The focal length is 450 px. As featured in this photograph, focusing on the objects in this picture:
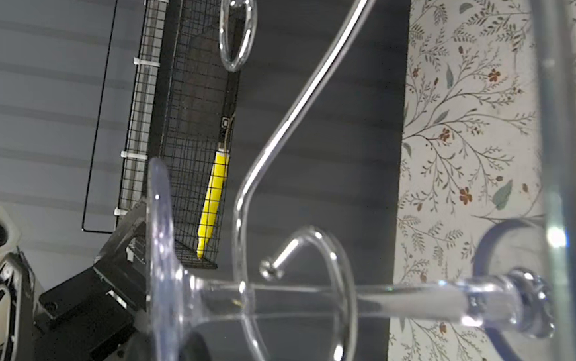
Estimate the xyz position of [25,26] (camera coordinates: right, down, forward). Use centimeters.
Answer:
(-37.2, -20.3, 54.9)

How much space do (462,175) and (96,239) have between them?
1.525 feet

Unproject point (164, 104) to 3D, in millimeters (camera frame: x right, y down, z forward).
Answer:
(-173, -97, 600)

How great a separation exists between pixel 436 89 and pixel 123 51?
424 mm

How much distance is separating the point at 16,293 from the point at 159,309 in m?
0.14

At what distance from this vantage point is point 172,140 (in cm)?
60.5

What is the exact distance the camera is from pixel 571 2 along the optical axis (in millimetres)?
462

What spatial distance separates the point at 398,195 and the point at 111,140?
44.2 centimetres

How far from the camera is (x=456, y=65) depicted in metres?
0.60

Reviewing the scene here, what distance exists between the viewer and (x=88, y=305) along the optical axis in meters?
0.29

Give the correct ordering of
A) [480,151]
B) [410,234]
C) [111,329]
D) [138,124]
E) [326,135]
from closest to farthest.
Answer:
[111,329] < [480,151] < [138,124] < [410,234] < [326,135]

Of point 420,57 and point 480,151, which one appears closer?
point 480,151

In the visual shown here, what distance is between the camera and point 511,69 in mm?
519

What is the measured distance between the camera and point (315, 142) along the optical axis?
708mm

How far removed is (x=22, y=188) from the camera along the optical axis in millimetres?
561

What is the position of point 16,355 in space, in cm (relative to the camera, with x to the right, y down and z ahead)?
(-12.2, 7.5, 19.1)

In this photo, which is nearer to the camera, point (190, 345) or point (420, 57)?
point (190, 345)

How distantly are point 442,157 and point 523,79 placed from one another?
13.1 cm

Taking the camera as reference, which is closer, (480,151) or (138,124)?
(480,151)

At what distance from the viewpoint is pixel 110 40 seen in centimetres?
59.3

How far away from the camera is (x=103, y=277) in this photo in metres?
0.30

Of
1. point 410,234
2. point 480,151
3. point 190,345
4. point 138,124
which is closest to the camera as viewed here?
point 190,345

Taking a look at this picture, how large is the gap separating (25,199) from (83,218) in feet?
0.28
